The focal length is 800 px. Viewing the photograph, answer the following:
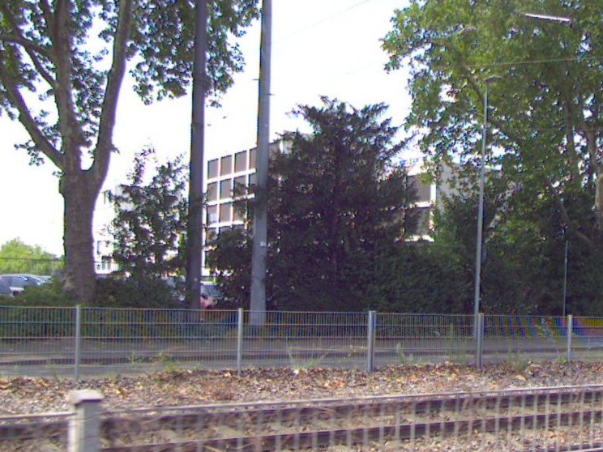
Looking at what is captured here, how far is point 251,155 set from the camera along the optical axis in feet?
80.4

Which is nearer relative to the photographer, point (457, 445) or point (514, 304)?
point (457, 445)

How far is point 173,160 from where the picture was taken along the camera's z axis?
23295 mm

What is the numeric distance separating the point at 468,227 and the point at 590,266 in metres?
5.87

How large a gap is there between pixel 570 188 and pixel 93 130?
18.1m

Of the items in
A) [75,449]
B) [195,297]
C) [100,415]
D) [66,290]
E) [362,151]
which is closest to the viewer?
[75,449]

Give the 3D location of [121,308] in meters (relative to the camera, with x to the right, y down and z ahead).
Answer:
(-4.84, 2.14, 21.59)

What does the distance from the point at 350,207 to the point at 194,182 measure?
468 centimetres

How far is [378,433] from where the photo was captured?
27.8ft

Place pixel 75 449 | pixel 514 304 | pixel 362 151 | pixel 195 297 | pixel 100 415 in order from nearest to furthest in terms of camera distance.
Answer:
pixel 75 449 < pixel 100 415 < pixel 195 297 < pixel 362 151 < pixel 514 304

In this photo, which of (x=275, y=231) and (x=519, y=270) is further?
(x=519, y=270)

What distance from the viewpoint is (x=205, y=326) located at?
76.7ft

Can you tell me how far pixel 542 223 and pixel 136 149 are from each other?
17247 mm

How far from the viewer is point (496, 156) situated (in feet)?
94.4

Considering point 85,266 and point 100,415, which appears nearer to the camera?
point 100,415

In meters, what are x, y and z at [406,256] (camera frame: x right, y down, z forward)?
(3.47, 0.96, 26.27)

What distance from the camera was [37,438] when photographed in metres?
8.10

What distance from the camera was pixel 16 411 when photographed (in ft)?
31.6

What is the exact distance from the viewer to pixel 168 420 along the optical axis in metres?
8.86

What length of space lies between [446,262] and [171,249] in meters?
9.68

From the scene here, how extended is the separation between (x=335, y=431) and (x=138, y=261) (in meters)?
14.9

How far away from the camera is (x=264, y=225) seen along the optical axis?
83.2 feet

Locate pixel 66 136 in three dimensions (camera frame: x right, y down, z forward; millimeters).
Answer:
(-6078, -2197, 21243)
